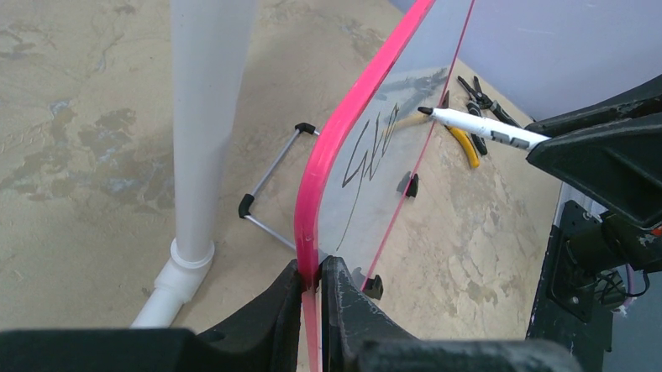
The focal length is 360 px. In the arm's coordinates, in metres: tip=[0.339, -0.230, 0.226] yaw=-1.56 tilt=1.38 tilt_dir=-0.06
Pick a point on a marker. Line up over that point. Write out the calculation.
Marker: at (491, 129)
Spot straight below the gripper: (318, 263)
Offset right in the image ≈ 0.080 m
Offset up in the image ≈ 0.070 m
Image right, in the arm's axes = (cos(yaw), sin(yaw)) = (cos(-1.56), sin(-1.56)) = (0.011, -1.000)
Image up, in the arm's axes = (-sin(yaw), cos(yaw)) = (1.000, 0.011)
Move = offset right × image right + offset up × image up = 0.080 × (0.011, -1.000) + 0.070 × (1.000, 0.011) = (0.071, -0.079) m
New position = tip + move = (0.339, -0.230) + (0.071, -0.079) = (0.410, -0.309) m
Distance to move = √(0.071² + (-0.079)²) = 0.106 m
Already lined up (within 0.02 m)? 0.106 ≥ 0.02, so no
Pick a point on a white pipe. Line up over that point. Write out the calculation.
White pipe: at (212, 23)
Spot straight below the gripper: (318, 263)
Offset right in the image ≈ -0.053 m
Offset up in the image ≈ 0.051 m
Image right, in the arm's axes = (cos(yaw), sin(yaw)) = (cos(-1.56), sin(-1.56)) = (0.011, -1.000)
Image up, in the arm's axes = (-sin(yaw), cos(yaw)) = (1.000, 0.011)
Move = offset right × image right + offset up × image up = -0.053 × (0.011, -1.000) + 0.051 × (1.000, 0.011) = (0.050, 0.054) m
New position = tip + move = (0.339, -0.230) + (0.050, 0.054) = (0.389, -0.176) m
Distance to move = √(0.050² + 0.054²) = 0.074 m
Already lined up (within 0.02 m)? 0.074 ≥ 0.02, so no
